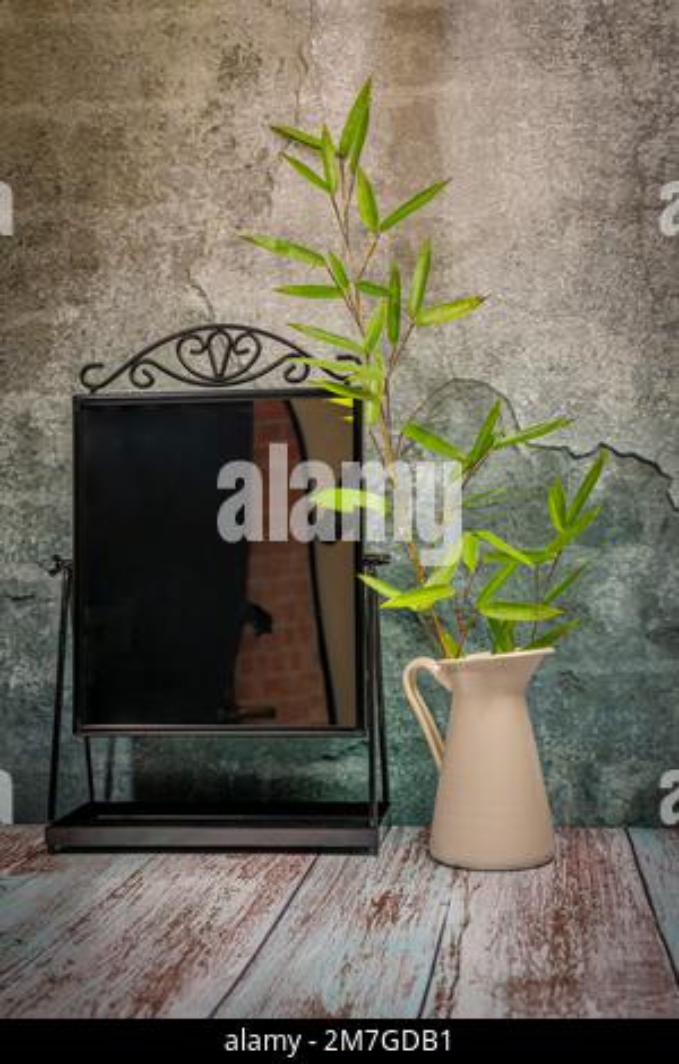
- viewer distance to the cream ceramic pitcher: 4.8 feet
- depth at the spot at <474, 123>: 5.4 feet
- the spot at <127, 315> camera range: 5.5 feet
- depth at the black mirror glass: 5.2 feet
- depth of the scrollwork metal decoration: 5.5 feet
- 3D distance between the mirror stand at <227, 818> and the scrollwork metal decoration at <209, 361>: 1.4 feet
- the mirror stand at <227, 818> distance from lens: 5.1 feet
